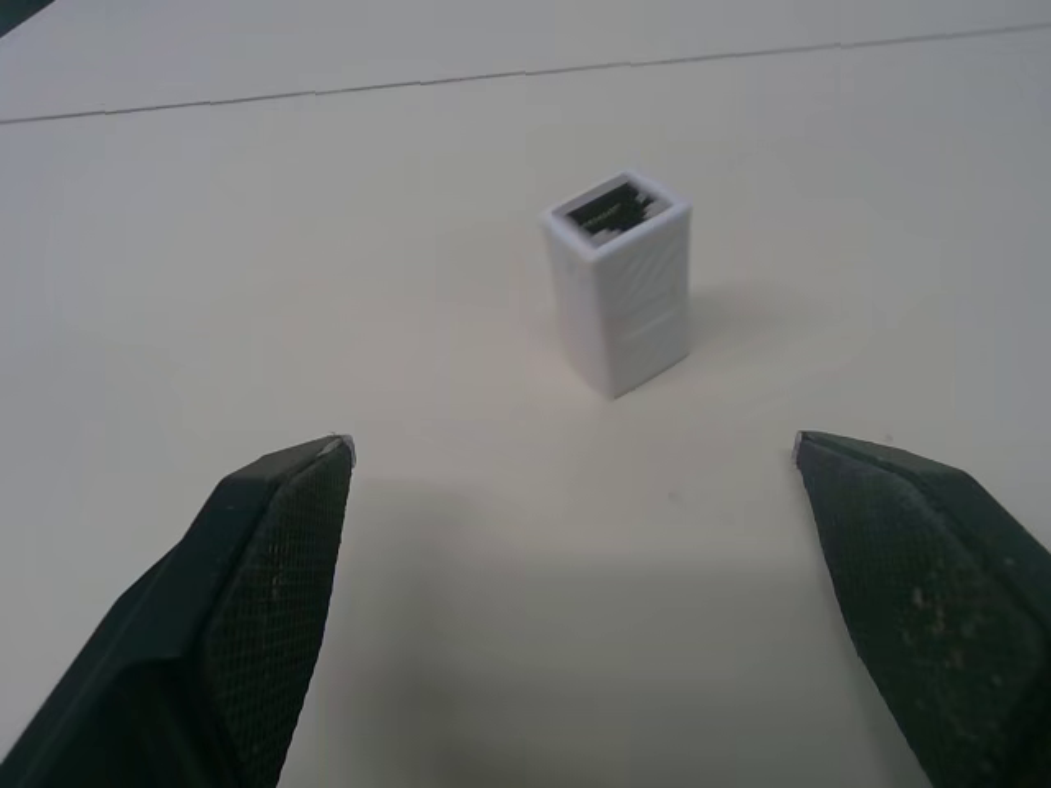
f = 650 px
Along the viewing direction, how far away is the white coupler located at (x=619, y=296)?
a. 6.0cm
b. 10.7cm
b
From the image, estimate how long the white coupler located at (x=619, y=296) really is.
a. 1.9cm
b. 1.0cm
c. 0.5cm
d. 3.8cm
d
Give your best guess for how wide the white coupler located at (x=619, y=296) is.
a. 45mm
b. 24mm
b
